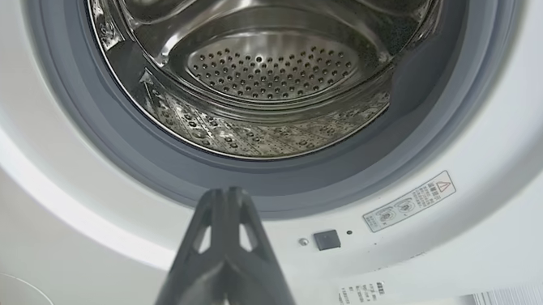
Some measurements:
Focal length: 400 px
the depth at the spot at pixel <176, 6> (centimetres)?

roughly 65.9 cm

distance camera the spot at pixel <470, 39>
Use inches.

roughly 11.4 in

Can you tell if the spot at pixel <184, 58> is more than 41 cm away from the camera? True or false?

true

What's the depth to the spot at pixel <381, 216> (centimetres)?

roughly 38.3 cm

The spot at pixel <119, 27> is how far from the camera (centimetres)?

roughly 65.0 cm

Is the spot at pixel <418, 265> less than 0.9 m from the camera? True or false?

true

